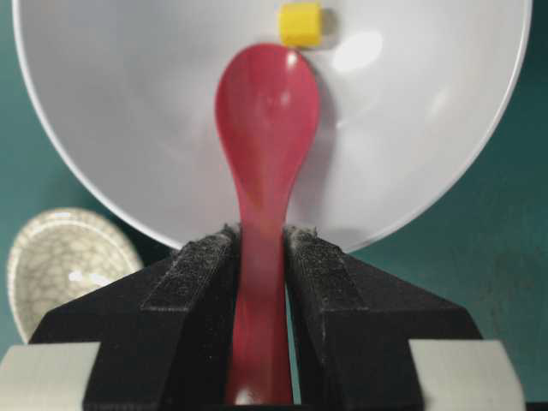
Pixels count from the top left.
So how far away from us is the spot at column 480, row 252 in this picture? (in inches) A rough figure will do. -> 9 inches.
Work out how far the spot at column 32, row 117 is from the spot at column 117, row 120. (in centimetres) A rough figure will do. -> roughly 8 centimetres
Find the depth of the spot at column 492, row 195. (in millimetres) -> 232 millimetres from the camera.
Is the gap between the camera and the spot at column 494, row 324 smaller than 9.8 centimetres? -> Nope.
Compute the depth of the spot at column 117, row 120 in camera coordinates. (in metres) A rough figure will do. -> Approximately 0.20 metres.
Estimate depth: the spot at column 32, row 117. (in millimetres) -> I'd estimate 255 millimetres.
